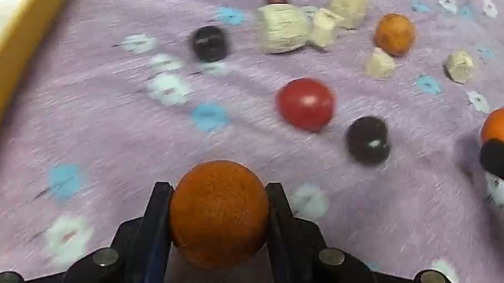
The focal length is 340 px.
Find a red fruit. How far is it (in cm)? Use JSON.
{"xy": [306, 102], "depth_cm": 17.1}
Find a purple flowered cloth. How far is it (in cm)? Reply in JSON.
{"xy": [115, 110], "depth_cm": 18.6}
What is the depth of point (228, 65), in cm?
21.6
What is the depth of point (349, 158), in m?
0.174
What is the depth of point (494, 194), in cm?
15.9
